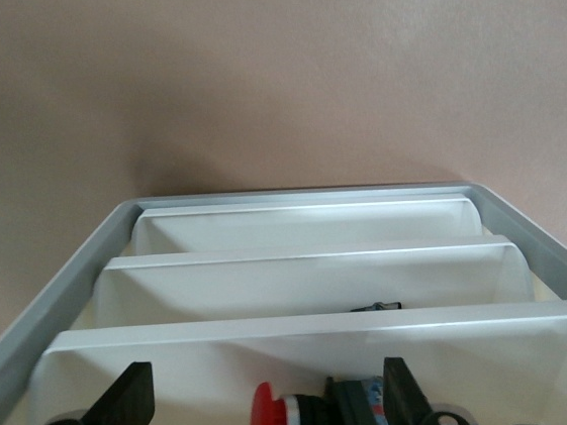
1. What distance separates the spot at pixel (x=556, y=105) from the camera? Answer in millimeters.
Approx. 284 millimetres
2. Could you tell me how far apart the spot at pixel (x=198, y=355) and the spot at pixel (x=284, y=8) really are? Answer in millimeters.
Approx. 219 millimetres
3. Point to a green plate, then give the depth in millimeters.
There isn't a green plate in this view.
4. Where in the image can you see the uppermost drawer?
(x=323, y=329)
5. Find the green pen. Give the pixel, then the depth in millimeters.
I don't see a green pen.
